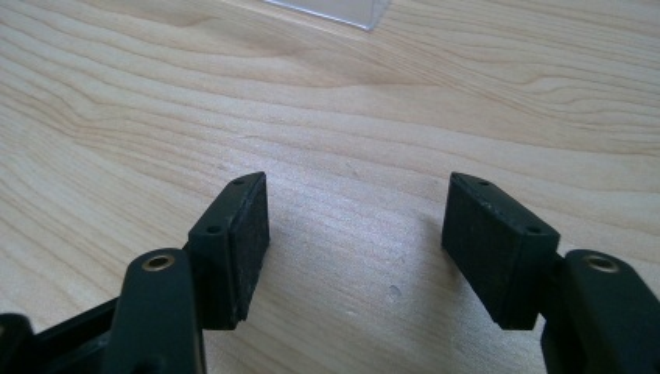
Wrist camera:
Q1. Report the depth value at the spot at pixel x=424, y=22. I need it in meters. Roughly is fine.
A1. 0.16 m

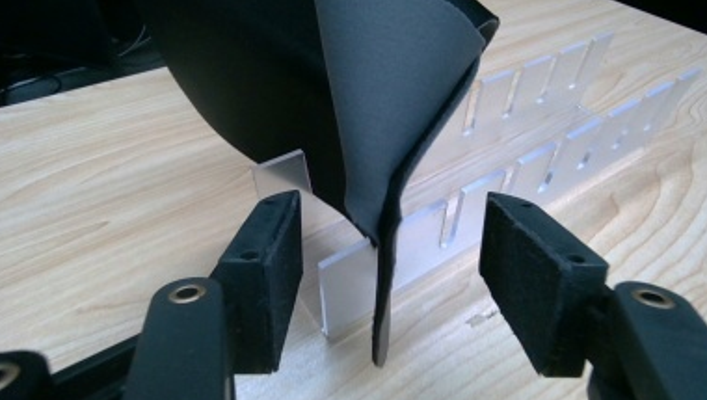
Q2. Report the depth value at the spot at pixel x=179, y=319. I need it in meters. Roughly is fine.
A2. 0.06 m

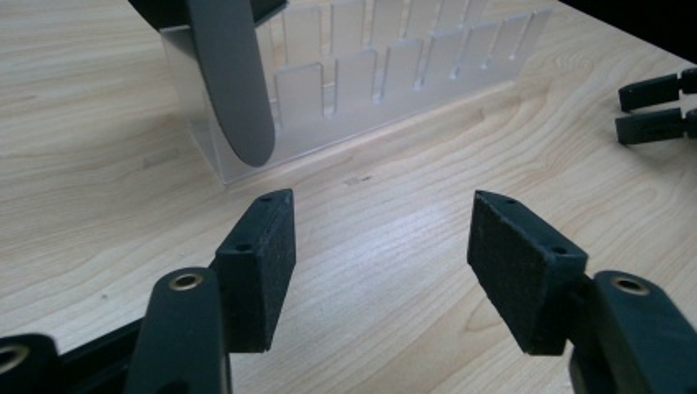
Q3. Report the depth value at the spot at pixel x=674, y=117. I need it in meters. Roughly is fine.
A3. 0.32 m

